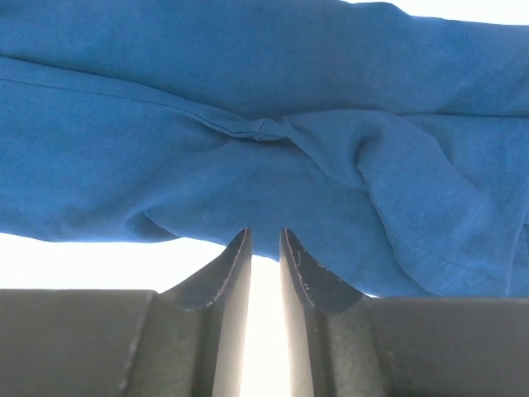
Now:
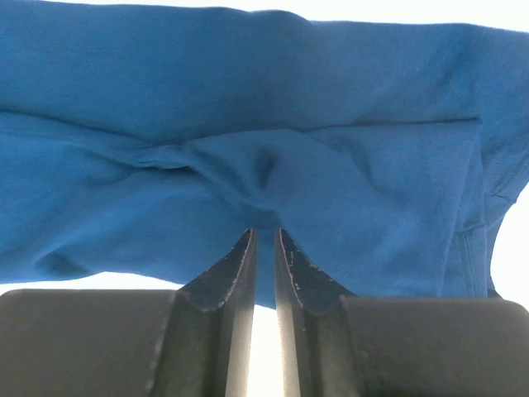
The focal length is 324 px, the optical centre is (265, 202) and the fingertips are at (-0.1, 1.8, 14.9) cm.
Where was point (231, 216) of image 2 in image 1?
[314, 189]
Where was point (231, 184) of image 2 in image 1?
[323, 159]
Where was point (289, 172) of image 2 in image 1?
[380, 151]
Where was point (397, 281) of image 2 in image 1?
[470, 262]
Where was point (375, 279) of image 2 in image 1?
[451, 257]
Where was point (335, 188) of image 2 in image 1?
[421, 169]
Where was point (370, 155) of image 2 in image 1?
[452, 143]
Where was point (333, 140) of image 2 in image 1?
[419, 126]
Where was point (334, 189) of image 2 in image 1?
[420, 170]
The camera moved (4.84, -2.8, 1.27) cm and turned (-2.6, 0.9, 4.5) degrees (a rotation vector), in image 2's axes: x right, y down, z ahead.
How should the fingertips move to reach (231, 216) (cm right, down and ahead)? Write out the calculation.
Same point in image 1: (314, 189)
Lens distortion: small
Corrected for the turn = (314, 189) rotated by (2.6, -0.9, -4.5) degrees = (307, 171)
Shift in x = 307 - 231 = 76 px
Pixels from centre = 307 - 265 = 42 px
Depth = (focal length * move right - pixels from centre * move ahead) / shift = (324 * 4.84 - 42 * 1.27) / 76 = (1568.16 - 53.34) / 76 = 1514.82 / 76 = 19.9 cm
Right of the camera = (x - centre x) * depth / focal length = (231 - 265) * 19.9 / 324 = -2.1 cm
Down from the camera = (y - centre y) * depth / focal length = (216 - 202) * 19.9 / 324 = 0.9 cm
From the fingertips = (right, down, depth) - fingertips = (-2.1, 0.9, 19.9) - (-0.1, 1.8, 14.9) = (-2.0, -0.9, 5.0) cm
Between the fingers? no
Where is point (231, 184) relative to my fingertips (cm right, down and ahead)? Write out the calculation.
Same point in image 1: (323, 159)
Lens distortion: small
Corrected for the turn = (323, 159) rotated by (2.6, -0.9, -4.5) degrees = (314, 140)
Shift in x = 314 - 231 = 83 px
Pixels from centre = 314 - 265 = 49 px
Depth = (focal length * move right - pixels from centre * move ahead) / shift = (324 * 4.84 - 49 * 1.27) / 83 = (1568.16 - 62.23) / 83 = 1505.93 / 83 = 18.1 cm
Right of the camera = (x - centre x) * depth / focal length = (231 - 265) * 18.1 / 324 = -1.9 cm
Down from the camera = (y - centre y) * depth / focal length = (184 - 202) * 18.1 / 324 = -1.0 cm
From the fingertips = (right, down, depth) - fingertips = (-1.9, -1.0, 18.1) - (-0.1, 1.8, 14.9) = (-1.8, -2.8, 3.2) cm
Between the fingers? no
